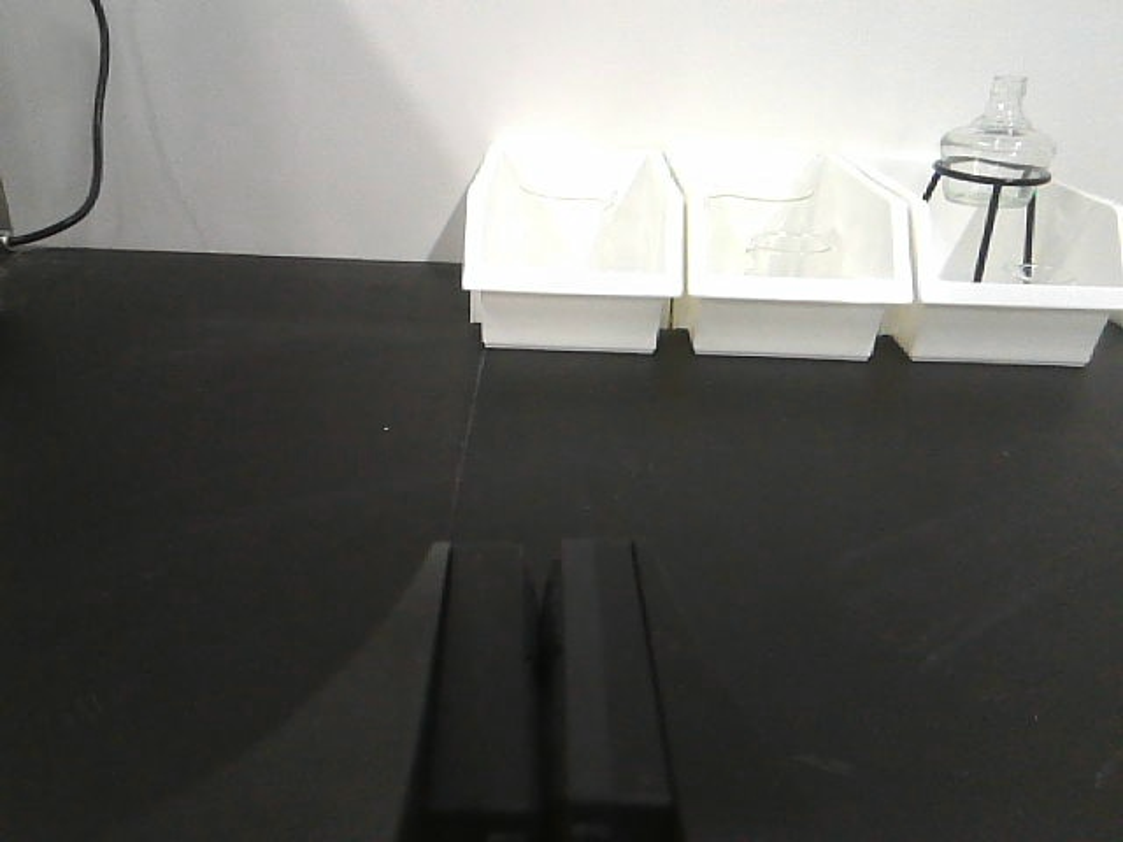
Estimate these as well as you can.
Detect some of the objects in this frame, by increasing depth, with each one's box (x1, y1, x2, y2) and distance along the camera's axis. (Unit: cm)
- white plastic bin: [865, 160, 1123, 367]; 61.9 cm
- black metal stand: [923, 156, 1051, 282]; 62.1 cm
- clear glass bottle: [941, 75, 1056, 207]; 62.2 cm
- white plastic bin: [670, 144, 912, 361]; 68.0 cm
- white plastic bin: [463, 139, 684, 353]; 79.7 cm

